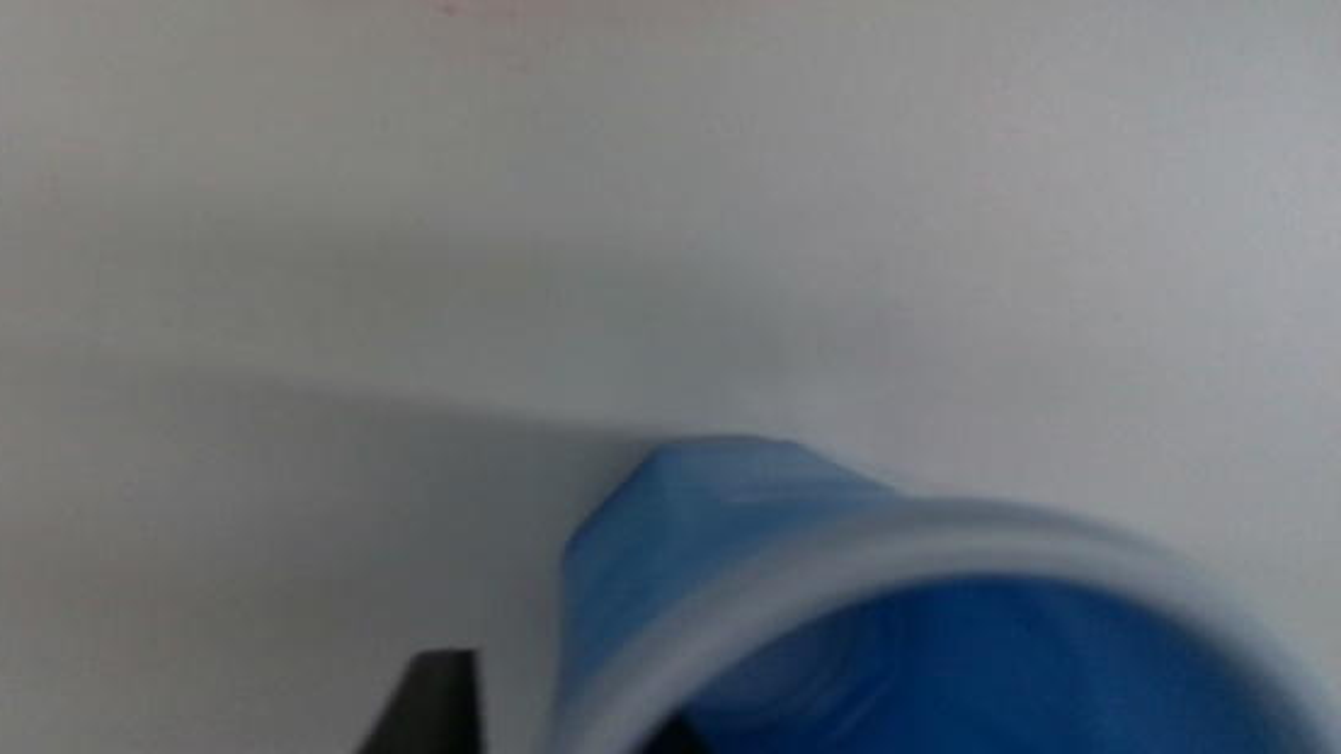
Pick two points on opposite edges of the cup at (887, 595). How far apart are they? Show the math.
Actual span ≈ 9.8 cm
Edge pixels: (561, 595), (1218, 595)
Span in the image = 1218 − 561 = 657 px
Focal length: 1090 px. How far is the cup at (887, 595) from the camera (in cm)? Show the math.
Depth = focal length × actual span / span in the image = 1090 × 9.8 / 657 = 16.3 cm
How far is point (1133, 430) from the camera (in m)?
0.16
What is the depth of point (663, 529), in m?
0.16
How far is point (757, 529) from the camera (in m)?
0.16
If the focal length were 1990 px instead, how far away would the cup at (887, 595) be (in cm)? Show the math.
Depth = focal length × actual span / span in the image = 1990 × 9.8 / 657 = 29.7 cm
